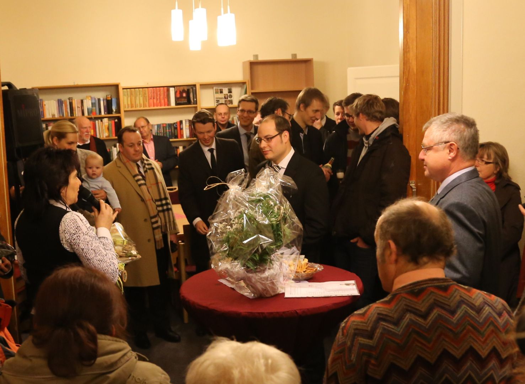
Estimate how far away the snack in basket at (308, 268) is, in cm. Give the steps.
Endpoints: (303, 255), (295, 280)
Actual span: about 13.8 cm
Span in the image = sqrt((303 - 295)^2 + (280 - 255)^2) = 26 px
Focal length: about 530 px
Depth = focal length * actual span / span in the image = 530 * 13.8 / 26 = 281.3 cm
